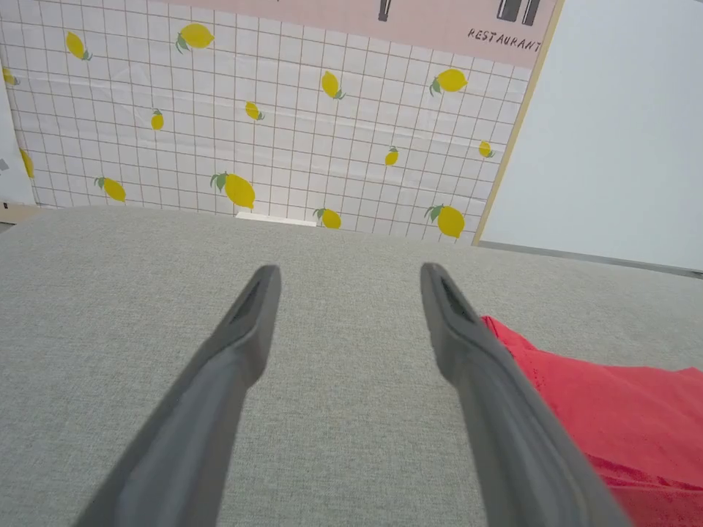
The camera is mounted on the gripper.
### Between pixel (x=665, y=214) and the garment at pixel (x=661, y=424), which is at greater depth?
Pixel (x=665, y=214) is farther.

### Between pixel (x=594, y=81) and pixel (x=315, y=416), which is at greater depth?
Pixel (x=594, y=81) is farther.

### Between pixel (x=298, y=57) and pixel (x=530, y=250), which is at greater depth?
Pixel (x=530, y=250) is farther.

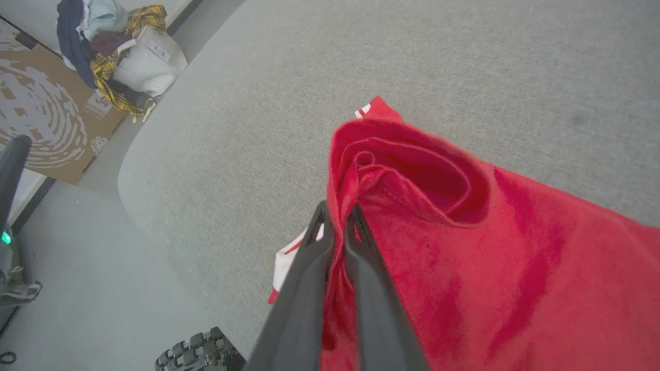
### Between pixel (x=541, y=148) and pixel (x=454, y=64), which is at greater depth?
Pixel (x=454, y=64) is farther.

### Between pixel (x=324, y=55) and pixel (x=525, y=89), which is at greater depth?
Pixel (x=324, y=55) is farther.

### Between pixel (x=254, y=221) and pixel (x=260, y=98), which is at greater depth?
Pixel (x=260, y=98) is farther.

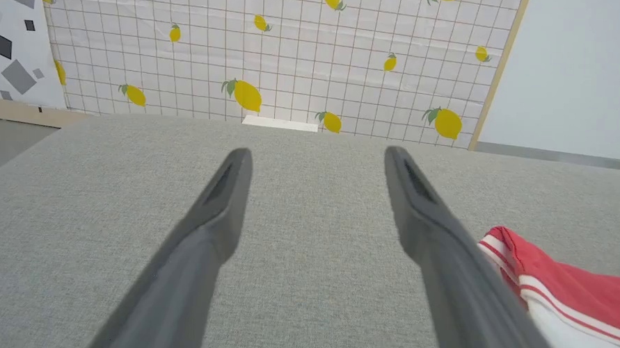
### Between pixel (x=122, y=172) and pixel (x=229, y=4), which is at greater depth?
Pixel (x=229, y=4) is farther.

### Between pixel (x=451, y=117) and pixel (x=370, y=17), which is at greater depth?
Pixel (x=451, y=117) is farther.

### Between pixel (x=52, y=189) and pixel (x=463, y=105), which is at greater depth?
Pixel (x=463, y=105) is farther.

